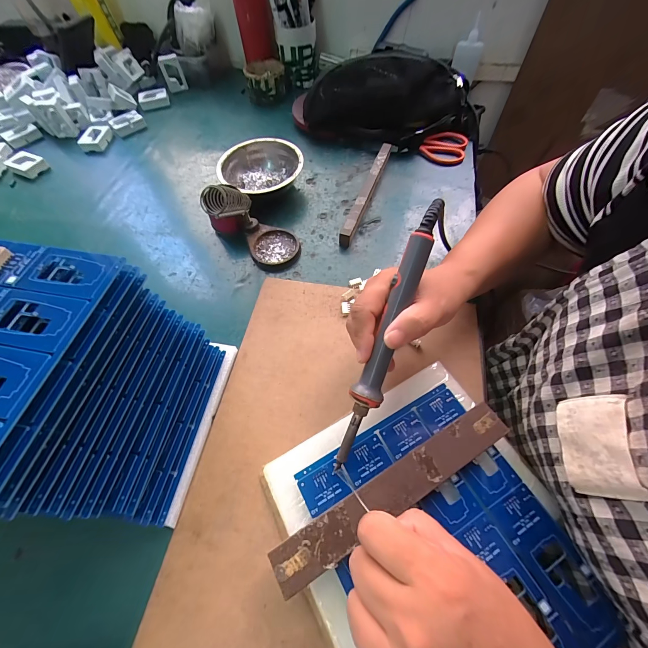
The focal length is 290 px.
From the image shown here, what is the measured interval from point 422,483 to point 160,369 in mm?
241

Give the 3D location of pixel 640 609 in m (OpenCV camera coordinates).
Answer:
(0.165, 0.149, 0.152)

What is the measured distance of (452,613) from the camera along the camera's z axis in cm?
13.3

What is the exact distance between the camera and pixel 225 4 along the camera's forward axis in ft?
1.84

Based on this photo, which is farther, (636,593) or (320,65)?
(320,65)

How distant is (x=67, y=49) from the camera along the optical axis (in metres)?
0.57

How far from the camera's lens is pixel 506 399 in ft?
1.00

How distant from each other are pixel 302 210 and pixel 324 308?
18.2cm

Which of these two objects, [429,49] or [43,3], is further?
[43,3]

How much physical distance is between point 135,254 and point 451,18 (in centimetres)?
61.7

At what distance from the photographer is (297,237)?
0.41 m

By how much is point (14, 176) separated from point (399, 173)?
655 mm

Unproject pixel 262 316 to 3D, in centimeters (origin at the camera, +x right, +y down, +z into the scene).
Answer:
(-7.5, -0.9, 35.4)

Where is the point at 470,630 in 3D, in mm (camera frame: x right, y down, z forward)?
(66, 139, 131)

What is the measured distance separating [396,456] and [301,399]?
0.349ft

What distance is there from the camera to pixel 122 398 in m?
0.23

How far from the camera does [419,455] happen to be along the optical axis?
23.6 cm

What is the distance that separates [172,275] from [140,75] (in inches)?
21.36

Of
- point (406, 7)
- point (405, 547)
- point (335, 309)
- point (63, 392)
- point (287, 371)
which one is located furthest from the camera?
point (406, 7)

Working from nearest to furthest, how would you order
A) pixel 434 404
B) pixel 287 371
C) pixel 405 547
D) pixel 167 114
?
pixel 405 547 < pixel 434 404 < pixel 287 371 < pixel 167 114

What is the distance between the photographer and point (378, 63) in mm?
431

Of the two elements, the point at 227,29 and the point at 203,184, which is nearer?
the point at 203,184

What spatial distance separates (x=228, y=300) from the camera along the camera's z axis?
1.213 feet
